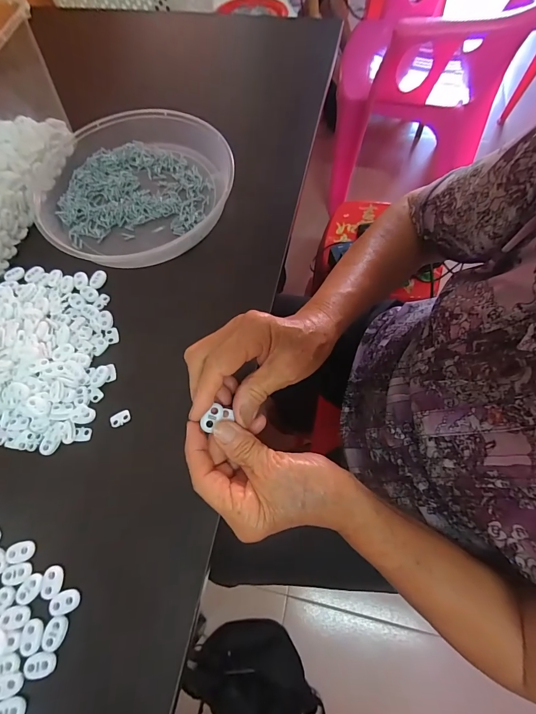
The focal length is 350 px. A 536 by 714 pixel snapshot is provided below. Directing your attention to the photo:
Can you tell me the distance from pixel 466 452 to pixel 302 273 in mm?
1106

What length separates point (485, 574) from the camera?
10.47 inches

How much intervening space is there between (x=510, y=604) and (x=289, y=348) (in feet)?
0.82

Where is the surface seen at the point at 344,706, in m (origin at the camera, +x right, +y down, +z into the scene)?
(0.182, 0.829, 0.823)

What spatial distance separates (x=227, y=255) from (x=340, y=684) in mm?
1038

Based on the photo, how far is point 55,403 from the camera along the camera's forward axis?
329 millimetres

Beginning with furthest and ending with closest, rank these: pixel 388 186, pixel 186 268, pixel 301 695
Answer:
pixel 388 186 > pixel 301 695 > pixel 186 268

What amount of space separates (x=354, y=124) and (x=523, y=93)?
975 mm

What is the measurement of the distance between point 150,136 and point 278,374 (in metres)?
0.41

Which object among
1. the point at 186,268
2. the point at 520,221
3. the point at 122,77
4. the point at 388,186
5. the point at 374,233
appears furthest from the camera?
the point at 388,186

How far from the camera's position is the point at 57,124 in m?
0.46

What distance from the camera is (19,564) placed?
28.3 cm

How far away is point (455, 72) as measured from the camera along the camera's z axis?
3.561 ft

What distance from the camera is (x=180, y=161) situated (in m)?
0.46

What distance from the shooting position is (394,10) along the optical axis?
1.20 m

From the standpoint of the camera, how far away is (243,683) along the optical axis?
31.30 inches

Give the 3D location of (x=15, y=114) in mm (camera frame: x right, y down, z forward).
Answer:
(-353, -339, 484)

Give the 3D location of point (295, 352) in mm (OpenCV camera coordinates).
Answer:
(21, -4, 260)

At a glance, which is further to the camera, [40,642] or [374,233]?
[374,233]

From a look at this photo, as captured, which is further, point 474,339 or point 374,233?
point 374,233

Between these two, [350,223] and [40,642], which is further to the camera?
[350,223]

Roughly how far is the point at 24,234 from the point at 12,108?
0.20 meters

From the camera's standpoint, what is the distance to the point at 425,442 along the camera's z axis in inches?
11.80
